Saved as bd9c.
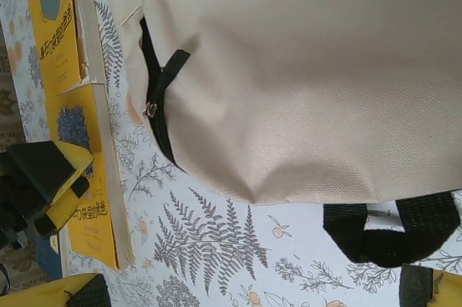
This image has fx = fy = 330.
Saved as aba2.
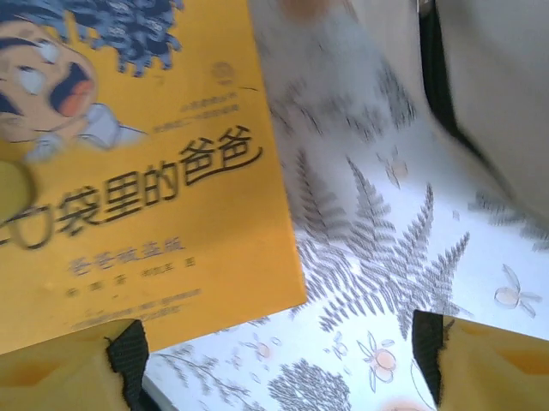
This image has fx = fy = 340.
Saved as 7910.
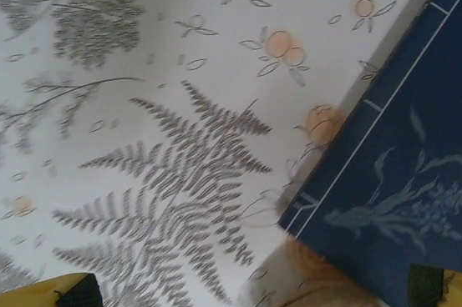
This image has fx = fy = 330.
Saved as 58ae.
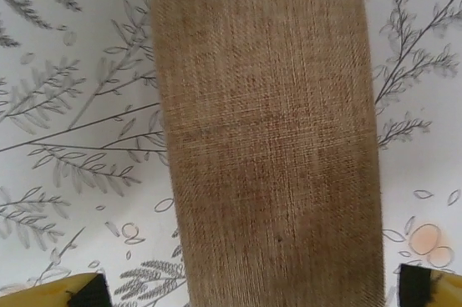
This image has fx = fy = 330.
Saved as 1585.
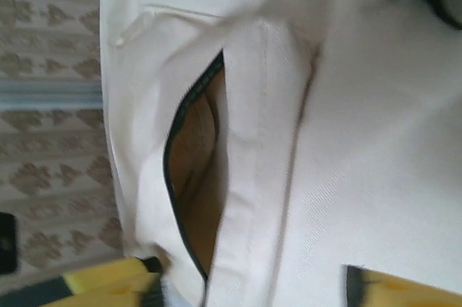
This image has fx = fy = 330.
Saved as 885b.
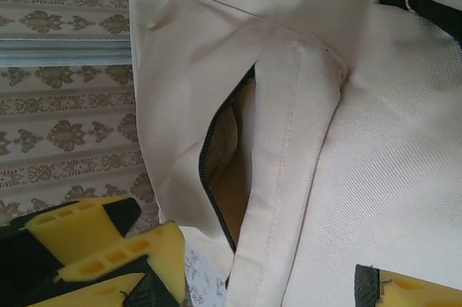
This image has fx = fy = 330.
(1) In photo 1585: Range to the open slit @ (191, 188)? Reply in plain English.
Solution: The distance between the lens and the open slit @ (191, 188) is 0.230 m.
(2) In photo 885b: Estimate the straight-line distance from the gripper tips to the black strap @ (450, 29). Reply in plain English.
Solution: The separation between the fingertips and the black strap @ (450, 29) measures 0.107 m.
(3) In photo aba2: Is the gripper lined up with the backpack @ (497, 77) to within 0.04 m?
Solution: No
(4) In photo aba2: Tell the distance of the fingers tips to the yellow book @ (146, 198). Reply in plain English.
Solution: The distance separating the yellow book @ (146, 198) from the fingertips is 0.072 m.
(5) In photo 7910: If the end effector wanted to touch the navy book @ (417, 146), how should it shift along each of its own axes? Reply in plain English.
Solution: To land the fingertips on the navy book @ (417, 146), translate the gripper 0.068 m to the right, 0.020 m up and 0.056 m forward.
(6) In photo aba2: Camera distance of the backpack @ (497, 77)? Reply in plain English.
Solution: From where the picture was taken, the backpack @ (497, 77) is about 0.122 m away.
